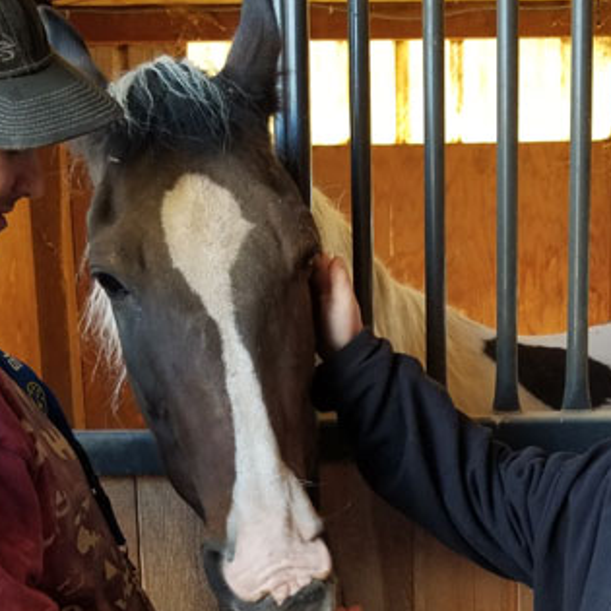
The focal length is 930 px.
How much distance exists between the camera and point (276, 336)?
1.27 meters

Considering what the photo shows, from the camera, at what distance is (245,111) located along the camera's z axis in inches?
55.5

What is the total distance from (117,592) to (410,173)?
20.2ft

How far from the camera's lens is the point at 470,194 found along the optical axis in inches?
276

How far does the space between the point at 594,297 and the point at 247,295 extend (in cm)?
644

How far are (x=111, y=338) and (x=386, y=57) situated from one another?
6.10 m

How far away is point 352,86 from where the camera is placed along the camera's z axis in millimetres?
1517

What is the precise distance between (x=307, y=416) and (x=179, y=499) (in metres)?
0.31

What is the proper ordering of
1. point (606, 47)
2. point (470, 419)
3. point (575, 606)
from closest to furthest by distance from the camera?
point (575, 606), point (470, 419), point (606, 47)

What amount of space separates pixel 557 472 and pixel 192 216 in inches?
24.1

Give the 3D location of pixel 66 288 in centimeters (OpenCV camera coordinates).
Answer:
(-171, -11, 685)

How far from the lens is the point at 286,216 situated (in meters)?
1.32

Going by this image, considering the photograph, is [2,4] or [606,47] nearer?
[2,4]

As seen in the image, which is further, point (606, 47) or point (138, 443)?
point (606, 47)

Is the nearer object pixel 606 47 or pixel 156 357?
pixel 156 357

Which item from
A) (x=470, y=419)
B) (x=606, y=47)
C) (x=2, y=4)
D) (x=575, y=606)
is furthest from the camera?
(x=606, y=47)

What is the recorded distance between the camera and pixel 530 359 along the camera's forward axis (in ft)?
7.71

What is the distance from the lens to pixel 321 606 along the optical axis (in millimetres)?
1067

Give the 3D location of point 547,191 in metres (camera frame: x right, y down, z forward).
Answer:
(1.83, -0.86, 7.08)

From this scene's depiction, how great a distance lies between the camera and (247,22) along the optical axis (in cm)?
146

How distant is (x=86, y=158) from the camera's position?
4.75ft

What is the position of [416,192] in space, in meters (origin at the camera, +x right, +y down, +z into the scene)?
(0.83, -0.83, 7.04)

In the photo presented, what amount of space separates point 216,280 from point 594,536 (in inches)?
23.7
